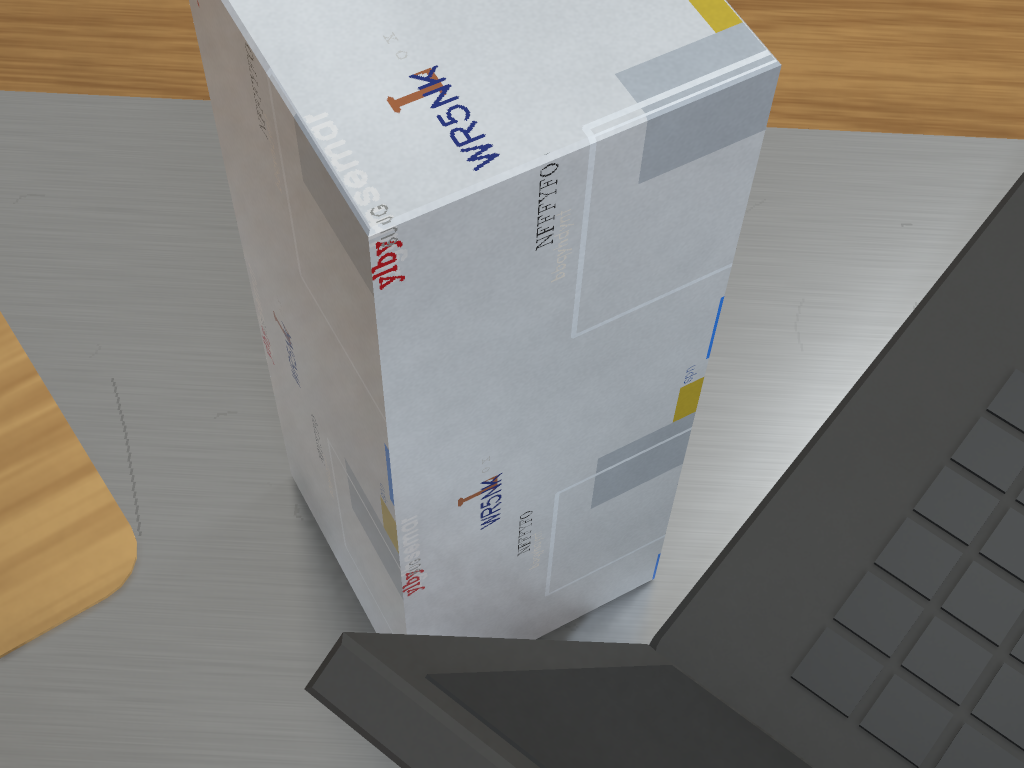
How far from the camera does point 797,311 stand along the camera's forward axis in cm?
42.9

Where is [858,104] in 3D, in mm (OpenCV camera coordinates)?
(334, -269, 1458)

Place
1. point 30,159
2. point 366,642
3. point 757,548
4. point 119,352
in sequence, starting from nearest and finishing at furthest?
point 366,642 → point 757,548 → point 119,352 → point 30,159

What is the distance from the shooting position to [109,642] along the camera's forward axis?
0.373m

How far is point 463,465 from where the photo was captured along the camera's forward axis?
0.913ft

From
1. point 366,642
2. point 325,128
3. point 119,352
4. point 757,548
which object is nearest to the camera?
point 366,642

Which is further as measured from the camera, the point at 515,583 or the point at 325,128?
the point at 515,583

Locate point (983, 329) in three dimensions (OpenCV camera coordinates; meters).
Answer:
(0.129, -0.015, 0.413)

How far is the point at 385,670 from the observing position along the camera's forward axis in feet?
0.563

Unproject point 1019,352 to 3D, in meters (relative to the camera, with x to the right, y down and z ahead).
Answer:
(0.137, -0.009, 0.409)

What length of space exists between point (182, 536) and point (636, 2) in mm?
212

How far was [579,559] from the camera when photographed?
0.347m

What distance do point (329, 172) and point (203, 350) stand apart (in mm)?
214

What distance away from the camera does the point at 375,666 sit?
0.172m

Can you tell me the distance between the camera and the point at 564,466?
0.989 ft

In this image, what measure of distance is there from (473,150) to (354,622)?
0.190 metres

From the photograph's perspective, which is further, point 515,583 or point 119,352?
point 119,352

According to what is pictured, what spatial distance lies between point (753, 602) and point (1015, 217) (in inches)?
5.79

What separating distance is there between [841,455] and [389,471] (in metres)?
0.164

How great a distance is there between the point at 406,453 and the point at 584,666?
4.9cm

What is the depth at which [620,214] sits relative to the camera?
23.7cm

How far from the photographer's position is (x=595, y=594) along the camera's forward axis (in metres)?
0.371
